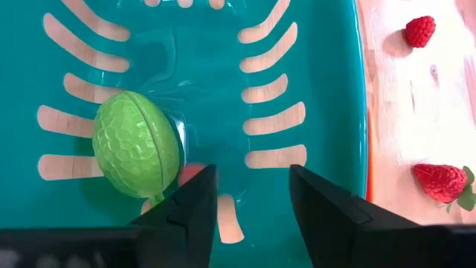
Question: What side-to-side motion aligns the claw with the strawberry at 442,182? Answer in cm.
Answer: Right: 15.5 centimetres

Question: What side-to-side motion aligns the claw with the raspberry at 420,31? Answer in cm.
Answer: Right: 15.7 centimetres

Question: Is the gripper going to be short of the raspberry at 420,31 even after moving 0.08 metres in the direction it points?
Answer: Yes

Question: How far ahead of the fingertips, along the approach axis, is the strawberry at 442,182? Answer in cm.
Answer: 7.2 centimetres

